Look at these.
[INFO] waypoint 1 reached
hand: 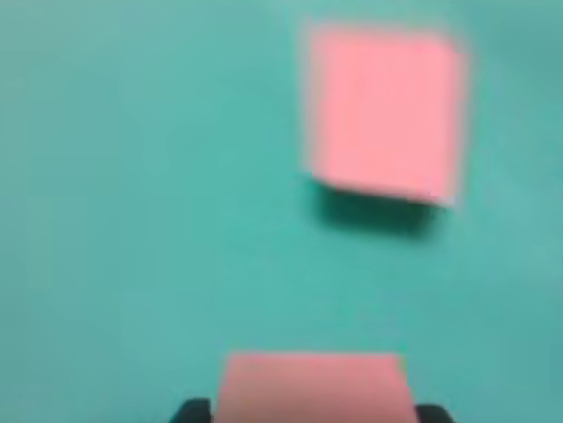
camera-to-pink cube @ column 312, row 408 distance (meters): 0.105
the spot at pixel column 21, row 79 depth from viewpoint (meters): 0.213
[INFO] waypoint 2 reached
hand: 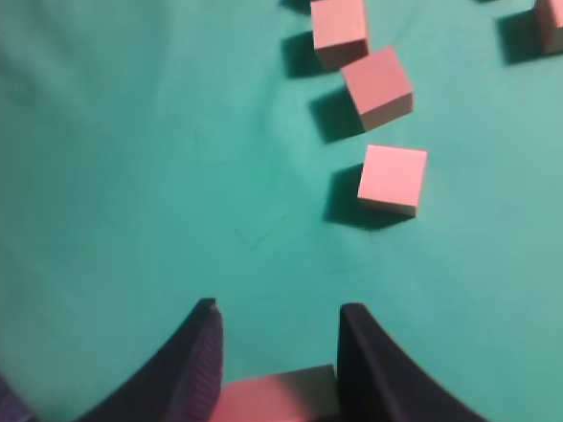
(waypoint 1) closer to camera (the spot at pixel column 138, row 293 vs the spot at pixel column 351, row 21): spot at pixel column 351, row 21
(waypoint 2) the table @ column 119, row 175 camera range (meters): 0.315
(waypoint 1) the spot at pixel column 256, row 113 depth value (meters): 0.194
